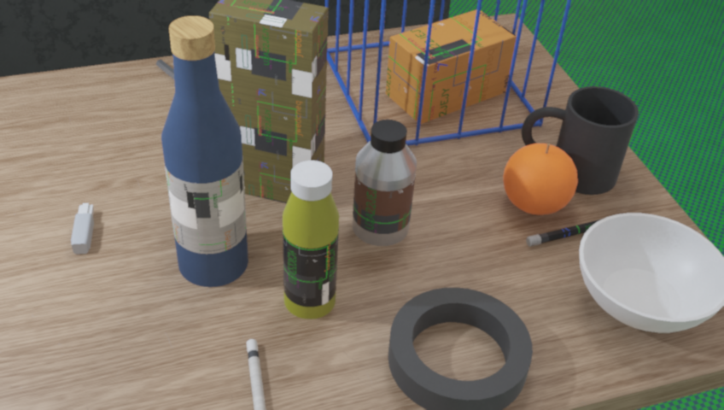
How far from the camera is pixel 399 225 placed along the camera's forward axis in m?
0.764

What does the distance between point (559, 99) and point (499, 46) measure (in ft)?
0.338

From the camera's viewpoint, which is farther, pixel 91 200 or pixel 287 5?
pixel 91 200

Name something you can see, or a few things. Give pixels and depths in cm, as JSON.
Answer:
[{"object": "bottle", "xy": [310, 242], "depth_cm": 64.9}]

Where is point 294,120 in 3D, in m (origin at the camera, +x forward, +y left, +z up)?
(0.742, 0.057, 0.072)

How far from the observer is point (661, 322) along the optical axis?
669 mm

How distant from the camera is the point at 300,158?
769 mm

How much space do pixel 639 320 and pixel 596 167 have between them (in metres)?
0.190

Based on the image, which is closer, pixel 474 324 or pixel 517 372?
pixel 517 372

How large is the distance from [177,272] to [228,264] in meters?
0.053

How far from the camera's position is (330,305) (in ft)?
2.332

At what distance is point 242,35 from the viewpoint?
0.700 meters

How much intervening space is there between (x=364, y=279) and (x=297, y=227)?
12.1 centimetres

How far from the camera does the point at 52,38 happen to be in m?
1.156

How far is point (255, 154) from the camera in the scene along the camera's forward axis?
2.559ft

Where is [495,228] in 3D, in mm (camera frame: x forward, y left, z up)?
(800, -123, -22)

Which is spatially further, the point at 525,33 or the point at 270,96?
the point at 525,33

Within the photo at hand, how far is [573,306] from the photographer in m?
0.733
